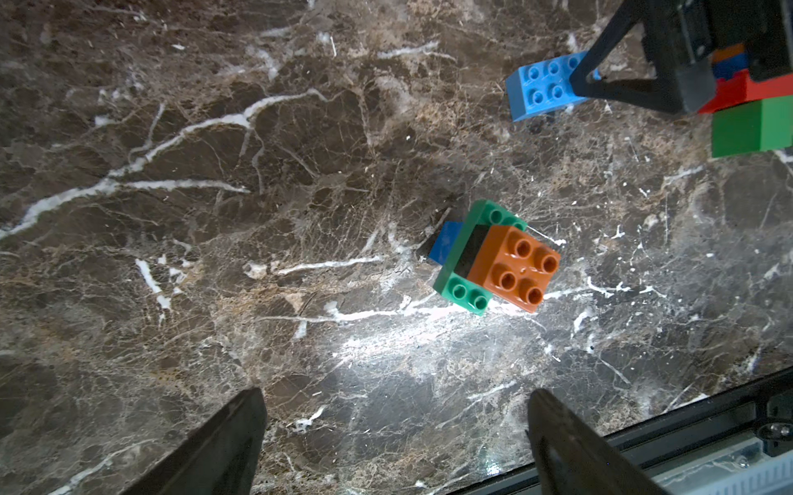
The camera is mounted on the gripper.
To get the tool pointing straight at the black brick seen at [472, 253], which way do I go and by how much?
Jog 1.8 inches right and 0.5 inches up.
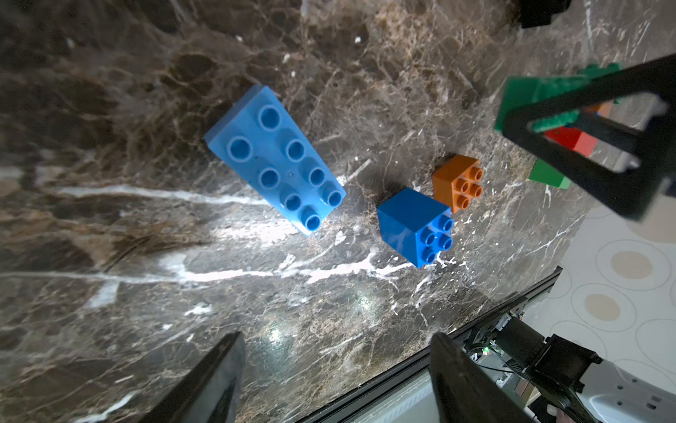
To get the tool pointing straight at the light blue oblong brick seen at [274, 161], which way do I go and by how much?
Jog 1.1 inches left and 2.3 inches up.
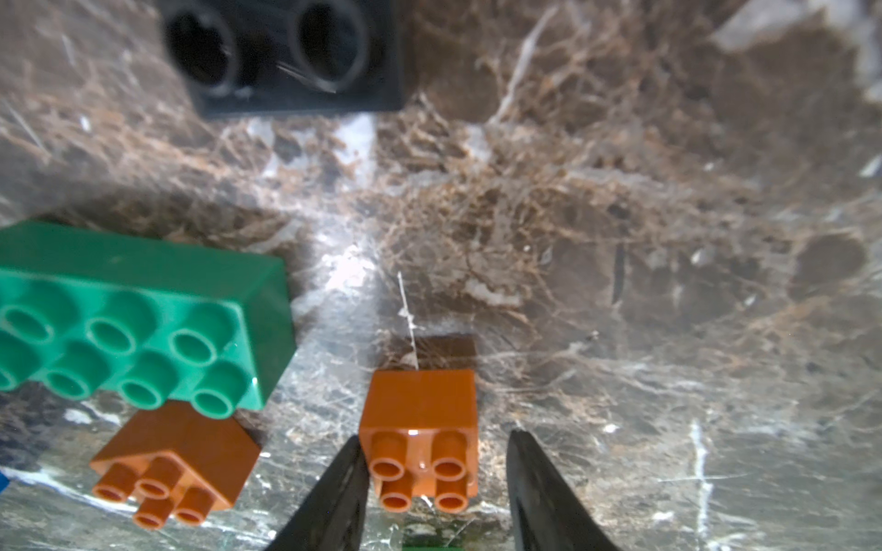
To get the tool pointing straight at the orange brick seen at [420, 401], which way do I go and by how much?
Jog 0.3 inches left and 0.7 inches up.
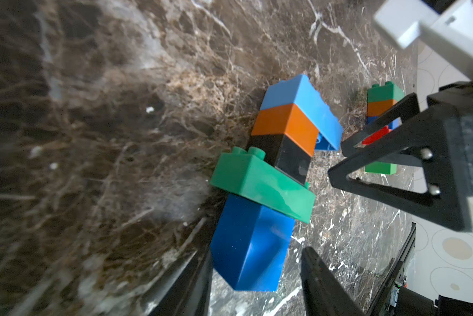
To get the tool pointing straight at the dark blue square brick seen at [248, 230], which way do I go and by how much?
Jog 0.1 inches left and 0.6 inches up.
